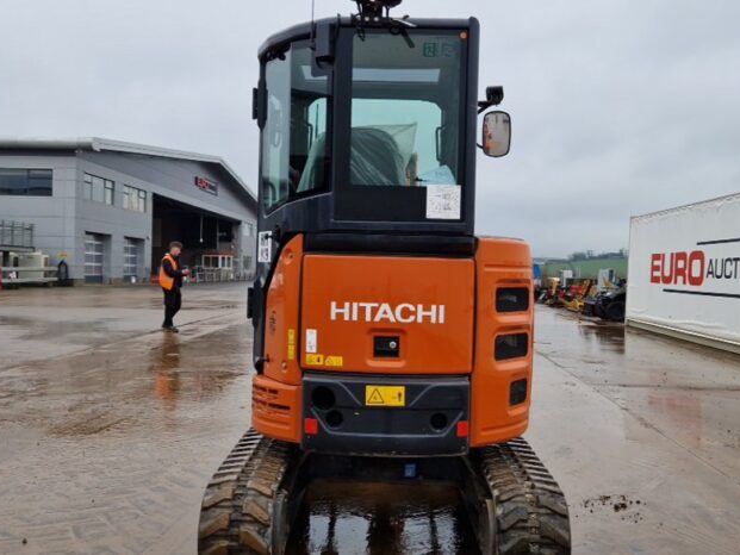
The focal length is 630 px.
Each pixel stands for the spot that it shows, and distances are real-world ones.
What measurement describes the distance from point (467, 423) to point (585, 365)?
810 centimetres

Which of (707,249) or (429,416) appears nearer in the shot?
(429,416)

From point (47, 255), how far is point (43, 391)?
94.7 feet

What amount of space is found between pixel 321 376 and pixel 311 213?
817mm

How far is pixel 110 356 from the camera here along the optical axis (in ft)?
33.6

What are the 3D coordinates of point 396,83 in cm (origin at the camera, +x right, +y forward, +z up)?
(13, 318, 98)

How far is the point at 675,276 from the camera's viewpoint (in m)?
14.5

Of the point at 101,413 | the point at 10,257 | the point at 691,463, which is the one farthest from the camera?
the point at 10,257

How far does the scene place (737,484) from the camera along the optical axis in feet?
15.6

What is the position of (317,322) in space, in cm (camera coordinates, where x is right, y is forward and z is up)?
(-26, 310, -22)

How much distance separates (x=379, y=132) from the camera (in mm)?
3186

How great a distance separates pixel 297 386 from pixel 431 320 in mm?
757

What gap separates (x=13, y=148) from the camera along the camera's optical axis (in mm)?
33286

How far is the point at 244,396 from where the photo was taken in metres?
7.60

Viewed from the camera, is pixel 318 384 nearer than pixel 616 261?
Yes

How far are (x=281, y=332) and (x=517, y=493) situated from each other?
1411 millimetres

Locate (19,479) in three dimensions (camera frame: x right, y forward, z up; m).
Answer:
(-2.54, 4.66, -1.47)

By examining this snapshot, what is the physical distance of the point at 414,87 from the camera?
10.4 ft

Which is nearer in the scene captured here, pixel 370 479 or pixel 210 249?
pixel 370 479

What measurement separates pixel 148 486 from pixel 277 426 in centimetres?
182

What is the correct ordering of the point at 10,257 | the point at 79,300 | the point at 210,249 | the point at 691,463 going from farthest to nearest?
the point at 210,249 > the point at 10,257 > the point at 79,300 > the point at 691,463

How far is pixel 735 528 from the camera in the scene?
3963mm

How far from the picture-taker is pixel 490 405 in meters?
3.19
